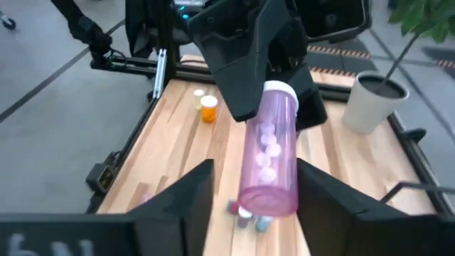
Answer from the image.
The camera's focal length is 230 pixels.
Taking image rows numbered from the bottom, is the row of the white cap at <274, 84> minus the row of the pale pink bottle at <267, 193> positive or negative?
positive

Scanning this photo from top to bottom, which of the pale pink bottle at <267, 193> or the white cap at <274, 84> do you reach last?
the pale pink bottle

